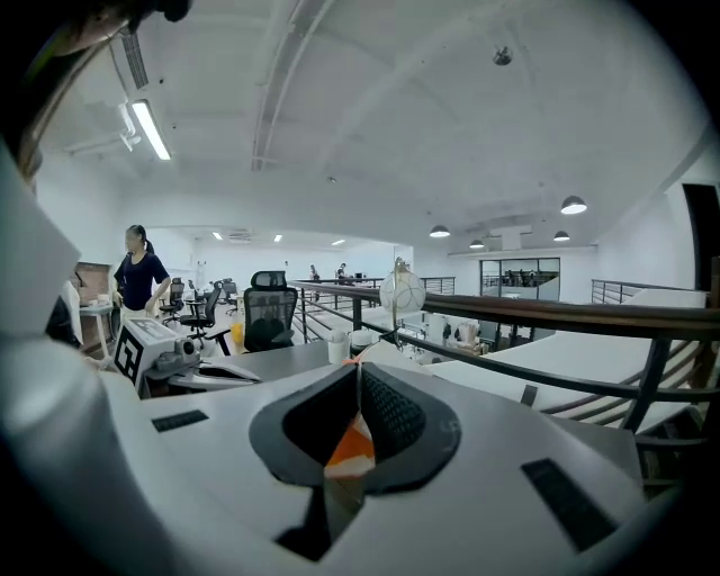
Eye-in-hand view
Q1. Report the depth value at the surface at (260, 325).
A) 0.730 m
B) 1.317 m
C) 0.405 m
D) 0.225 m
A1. B

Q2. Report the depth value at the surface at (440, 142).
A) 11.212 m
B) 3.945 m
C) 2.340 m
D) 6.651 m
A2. C

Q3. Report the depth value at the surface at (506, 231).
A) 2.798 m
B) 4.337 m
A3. B

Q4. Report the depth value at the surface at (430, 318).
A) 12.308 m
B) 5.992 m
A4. B

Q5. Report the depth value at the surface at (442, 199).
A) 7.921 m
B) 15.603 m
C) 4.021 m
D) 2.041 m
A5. C

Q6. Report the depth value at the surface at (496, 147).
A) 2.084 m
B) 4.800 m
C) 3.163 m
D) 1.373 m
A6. A

